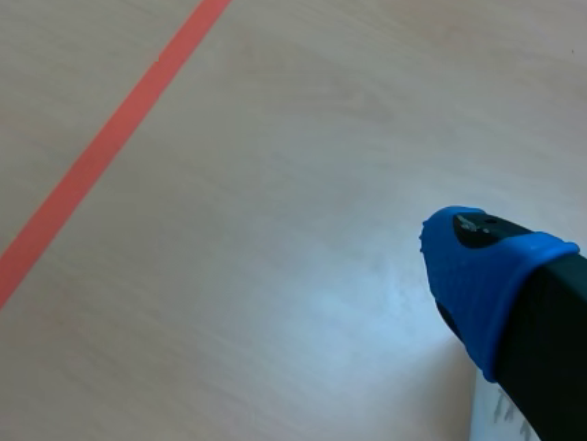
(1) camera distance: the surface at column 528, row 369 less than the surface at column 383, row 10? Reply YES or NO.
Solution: YES
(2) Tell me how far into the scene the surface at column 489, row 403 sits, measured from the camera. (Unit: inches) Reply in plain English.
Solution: The distance from the camera to the surface at column 489, row 403 comes out to 12in.
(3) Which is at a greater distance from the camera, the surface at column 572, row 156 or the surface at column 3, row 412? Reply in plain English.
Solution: Looking at the surface at column 572, row 156 and the surface at column 3, row 412, the one further back is the surface at column 572, row 156.
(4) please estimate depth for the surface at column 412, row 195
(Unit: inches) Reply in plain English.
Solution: The depth of the surface at column 412, row 195 is 15in.
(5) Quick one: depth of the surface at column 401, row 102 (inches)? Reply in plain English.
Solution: The surface at column 401, row 102 is at a depth of 16in.
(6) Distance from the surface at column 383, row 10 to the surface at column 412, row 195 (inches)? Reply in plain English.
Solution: In the real scene, the surface at column 412, row 195 and the surface at column 383, row 10 are separated by 7in, point to point.
